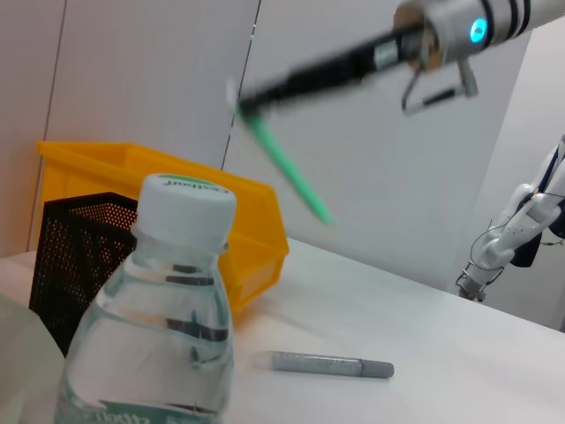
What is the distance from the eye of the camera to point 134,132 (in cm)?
64.4

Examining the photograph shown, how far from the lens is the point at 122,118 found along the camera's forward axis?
615mm

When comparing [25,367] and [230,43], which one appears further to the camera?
[230,43]

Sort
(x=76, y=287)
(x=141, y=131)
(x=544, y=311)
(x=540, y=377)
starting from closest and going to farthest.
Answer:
(x=76, y=287)
(x=540, y=377)
(x=141, y=131)
(x=544, y=311)

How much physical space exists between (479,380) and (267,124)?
50.0cm

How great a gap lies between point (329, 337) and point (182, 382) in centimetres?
37.0

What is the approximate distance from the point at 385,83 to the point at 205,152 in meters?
0.29

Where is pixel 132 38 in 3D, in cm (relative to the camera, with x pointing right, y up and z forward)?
(-15.6, 19.2, 59.1)

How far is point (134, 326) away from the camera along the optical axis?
16.7cm

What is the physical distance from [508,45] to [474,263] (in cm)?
136.4

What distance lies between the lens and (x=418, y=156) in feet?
2.58

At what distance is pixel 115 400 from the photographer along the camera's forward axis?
16.5 centimetres

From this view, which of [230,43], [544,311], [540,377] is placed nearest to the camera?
[540,377]

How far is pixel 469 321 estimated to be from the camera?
2.204 ft

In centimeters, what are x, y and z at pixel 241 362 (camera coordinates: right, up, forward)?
(-2.8, -12.1, 44.0)

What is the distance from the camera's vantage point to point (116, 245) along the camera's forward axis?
0.34 meters

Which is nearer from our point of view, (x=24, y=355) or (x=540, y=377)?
(x=24, y=355)

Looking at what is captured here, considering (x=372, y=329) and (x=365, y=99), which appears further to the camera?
(x=365, y=99)

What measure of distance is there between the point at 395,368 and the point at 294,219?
39.7 centimetres

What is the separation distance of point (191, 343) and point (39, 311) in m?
0.24

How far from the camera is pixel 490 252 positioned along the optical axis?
1896mm

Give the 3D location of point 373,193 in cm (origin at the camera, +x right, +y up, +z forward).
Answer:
(14.7, 3.2, 81.3)

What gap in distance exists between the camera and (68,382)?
17.4 centimetres
